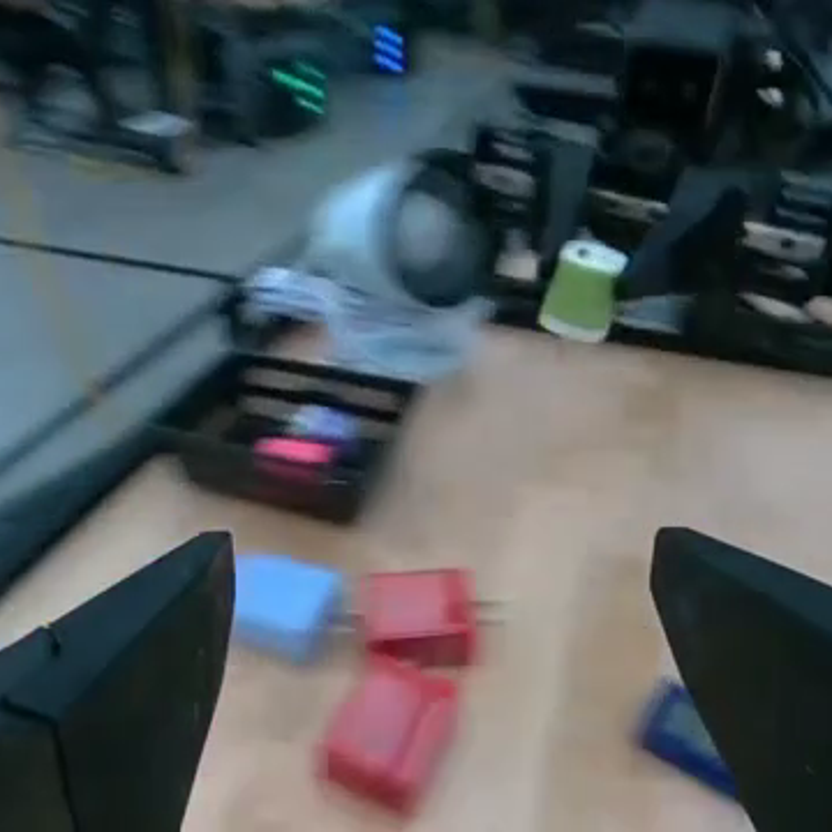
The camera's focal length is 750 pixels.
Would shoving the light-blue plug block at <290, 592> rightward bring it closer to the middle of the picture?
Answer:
yes
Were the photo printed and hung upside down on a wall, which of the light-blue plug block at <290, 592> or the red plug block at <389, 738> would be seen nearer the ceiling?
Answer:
the red plug block
